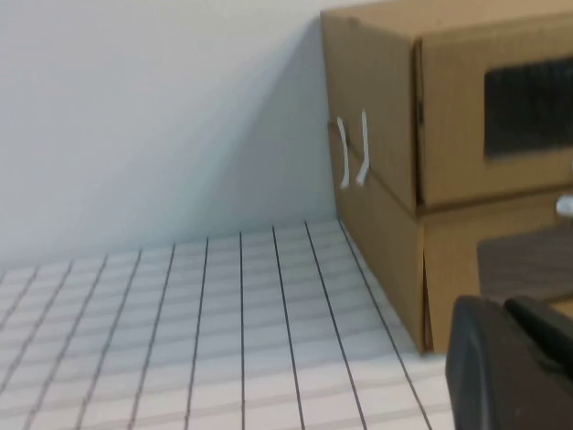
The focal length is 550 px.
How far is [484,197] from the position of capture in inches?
17.27

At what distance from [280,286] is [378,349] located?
16.4 cm

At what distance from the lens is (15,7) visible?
2.147 feet

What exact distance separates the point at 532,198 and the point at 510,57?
0.117 metres

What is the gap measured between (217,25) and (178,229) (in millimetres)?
281

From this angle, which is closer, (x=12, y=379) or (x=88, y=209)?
(x=12, y=379)

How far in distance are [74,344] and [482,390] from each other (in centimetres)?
58.3

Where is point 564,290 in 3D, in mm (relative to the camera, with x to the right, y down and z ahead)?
(243, 66, 490)

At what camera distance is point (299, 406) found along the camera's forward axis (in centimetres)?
46.0

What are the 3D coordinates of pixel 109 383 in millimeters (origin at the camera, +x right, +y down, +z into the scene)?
(-166, 158, 523)

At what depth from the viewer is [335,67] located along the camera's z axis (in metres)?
0.632

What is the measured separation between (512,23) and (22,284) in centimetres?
65.8

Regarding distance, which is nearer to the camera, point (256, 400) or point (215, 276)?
point (256, 400)

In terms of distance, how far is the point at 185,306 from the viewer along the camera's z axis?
634 millimetres

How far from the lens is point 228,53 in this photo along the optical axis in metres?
0.696

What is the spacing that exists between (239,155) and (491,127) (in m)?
0.402

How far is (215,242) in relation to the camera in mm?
775

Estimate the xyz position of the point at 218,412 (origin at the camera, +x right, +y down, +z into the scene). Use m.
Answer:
(-0.057, 0.165, 0.467)

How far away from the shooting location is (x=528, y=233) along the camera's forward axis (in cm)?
46.3

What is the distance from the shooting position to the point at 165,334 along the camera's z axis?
58.6cm
